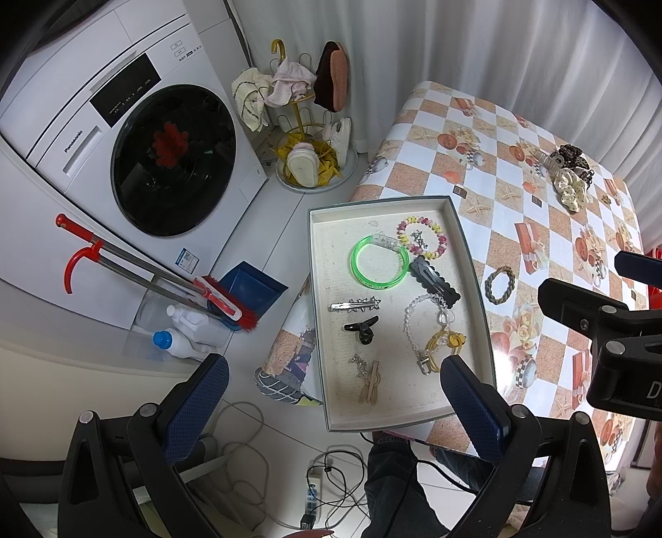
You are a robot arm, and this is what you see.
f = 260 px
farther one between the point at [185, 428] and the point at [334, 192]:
The point at [334, 192]
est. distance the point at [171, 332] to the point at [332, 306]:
680 millimeters
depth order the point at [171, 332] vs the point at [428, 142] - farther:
The point at [171, 332]
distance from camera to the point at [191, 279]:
877 millimeters
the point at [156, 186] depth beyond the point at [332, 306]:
241 millimeters
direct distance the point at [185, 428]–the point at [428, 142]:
526 millimeters
